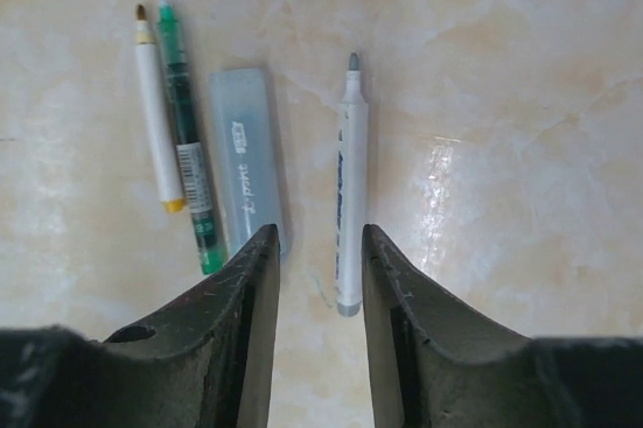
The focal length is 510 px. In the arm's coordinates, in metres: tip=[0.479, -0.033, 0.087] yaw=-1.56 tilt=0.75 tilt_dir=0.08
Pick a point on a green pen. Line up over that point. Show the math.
Green pen: at (172, 35)
Where the gripper would land: (335, 191)
Gap right in the picture ≈ -0.068 m
Gap up in the picture ≈ 0.066 m
Picture right, in the arm's axes = (cos(yaw), sin(yaw)) = (cos(-1.56), sin(-1.56)) = (0.011, -1.000)
Picture up, in the arm's axes = (-sin(yaw), cos(yaw)) = (1.000, 0.011)
Move = gap right × picture right + gap up × picture up = -0.068 × (0.011, -1.000) + 0.066 × (1.000, 0.011) = (0.065, 0.069) m
New position = tip + move = (0.479, -0.033) + (0.065, 0.069) = (0.544, 0.036) m
Distance to move = √(0.065² + 0.069²) = 0.095 m
Lined up before the move (within 0.02 m)? 0.095 ≥ 0.02, so no
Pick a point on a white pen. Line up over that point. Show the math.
White pen: at (147, 56)
Where the gripper would land: (335, 191)
Gap right in the picture ≈ -0.078 m
Gap up in the picture ≈ 0.057 m
Picture right, in the arm's axes = (cos(yaw), sin(yaw)) = (cos(-1.56), sin(-1.56)) = (0.011, -1.000)
Picture up, in the arm's axes = (-sin(yaw), cos(yaw)) = (1.000, 0.011)
Move = gap right × picture right + gap up × picture up = -0.078 × (0.011, -1.000) + 0.057 × (1.000, 0.011) = (0.056, 0.079) m
New position = tip + move = (0.479, -0.033) + (0.056, 0.079) = (0.535, 0.046) m
Distance to move = √(0.056² + 0.079²) = 0.097 m
Lined up before the move (within 0.02 m)? 0.097 ≥ 0.02, so no
